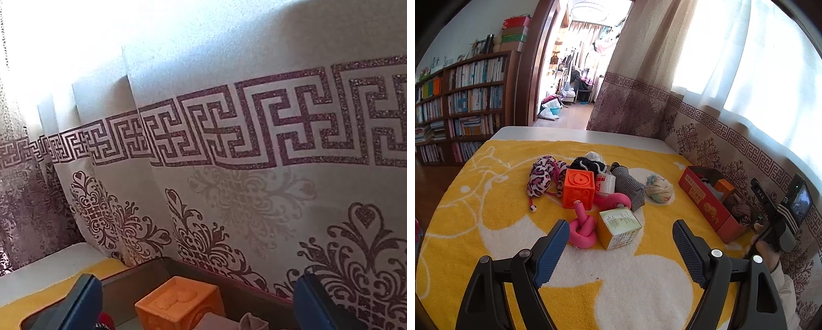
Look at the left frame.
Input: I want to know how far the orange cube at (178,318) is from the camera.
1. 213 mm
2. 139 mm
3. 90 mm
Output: 1.
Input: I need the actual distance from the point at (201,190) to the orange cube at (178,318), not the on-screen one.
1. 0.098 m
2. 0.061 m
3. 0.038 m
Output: 1.
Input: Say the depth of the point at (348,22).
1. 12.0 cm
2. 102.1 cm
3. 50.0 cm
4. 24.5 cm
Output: 1.
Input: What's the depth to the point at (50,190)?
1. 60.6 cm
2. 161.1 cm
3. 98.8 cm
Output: 1.
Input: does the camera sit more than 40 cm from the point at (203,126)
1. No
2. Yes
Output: 1.
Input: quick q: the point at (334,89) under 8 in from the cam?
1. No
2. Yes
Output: 2.
